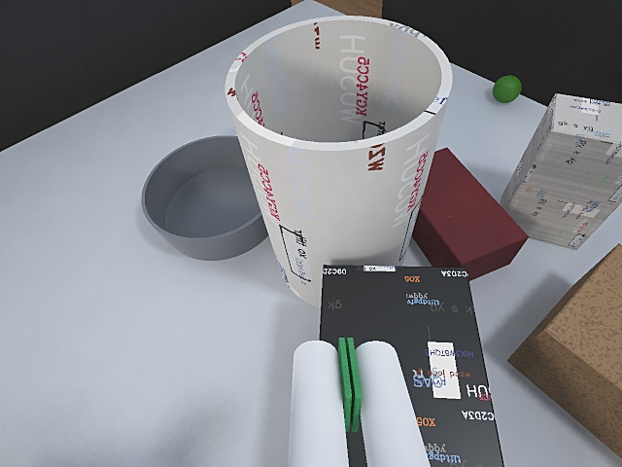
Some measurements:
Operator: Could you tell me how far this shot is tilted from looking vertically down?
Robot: 35°
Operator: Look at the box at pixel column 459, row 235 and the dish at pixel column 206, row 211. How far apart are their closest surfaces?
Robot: 0.085 m
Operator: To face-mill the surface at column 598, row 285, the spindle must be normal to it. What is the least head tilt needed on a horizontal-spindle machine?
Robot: 90°
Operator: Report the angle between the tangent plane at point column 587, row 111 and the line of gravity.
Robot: 90°
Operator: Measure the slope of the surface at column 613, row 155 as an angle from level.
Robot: 90°
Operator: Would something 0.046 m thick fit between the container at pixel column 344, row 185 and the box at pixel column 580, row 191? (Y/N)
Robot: Y
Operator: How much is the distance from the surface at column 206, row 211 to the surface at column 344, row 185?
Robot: 0.198 m
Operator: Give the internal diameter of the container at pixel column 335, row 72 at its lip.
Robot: 0.090 m
